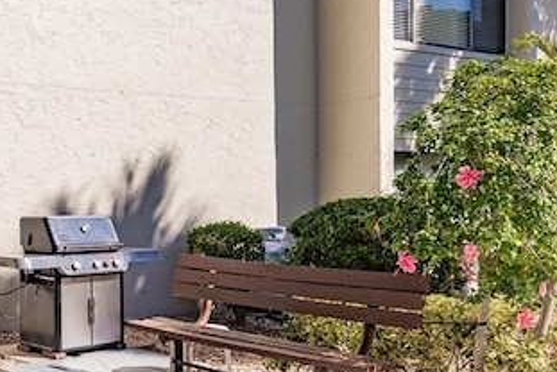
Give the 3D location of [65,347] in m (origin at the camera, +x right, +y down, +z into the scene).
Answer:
(-1.90, 1.45, 6.71)

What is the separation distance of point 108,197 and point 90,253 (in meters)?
1.78

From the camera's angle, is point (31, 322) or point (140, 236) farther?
point (140, 236)

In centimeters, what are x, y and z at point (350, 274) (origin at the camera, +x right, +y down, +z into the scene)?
(47, 60, 532)

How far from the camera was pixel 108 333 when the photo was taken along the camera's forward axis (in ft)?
23.3

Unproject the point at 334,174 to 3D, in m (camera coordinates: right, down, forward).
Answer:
(0.77, -0.15, 11.38)

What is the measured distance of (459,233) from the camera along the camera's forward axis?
4.62m

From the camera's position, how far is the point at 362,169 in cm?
1102

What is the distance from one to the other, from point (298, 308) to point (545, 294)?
1.60 meters

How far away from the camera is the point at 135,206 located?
889 cm

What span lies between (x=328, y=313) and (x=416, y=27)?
7476mm

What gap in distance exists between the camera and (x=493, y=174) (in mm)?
4505

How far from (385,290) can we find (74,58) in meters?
4.81

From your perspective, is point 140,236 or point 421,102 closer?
point 140,236

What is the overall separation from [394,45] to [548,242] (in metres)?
7.31

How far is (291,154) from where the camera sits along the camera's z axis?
11029 mm

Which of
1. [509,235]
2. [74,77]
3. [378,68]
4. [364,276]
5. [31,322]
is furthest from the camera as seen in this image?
[378,68]

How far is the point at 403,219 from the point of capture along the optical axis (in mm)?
4974

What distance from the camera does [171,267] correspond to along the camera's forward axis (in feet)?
30.8

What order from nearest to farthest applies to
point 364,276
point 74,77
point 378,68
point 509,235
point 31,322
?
point 509,235
point 364,276
point 31,322
point 74,77
point 378,68

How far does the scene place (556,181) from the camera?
454 centimetres

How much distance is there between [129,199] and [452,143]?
4.98 m
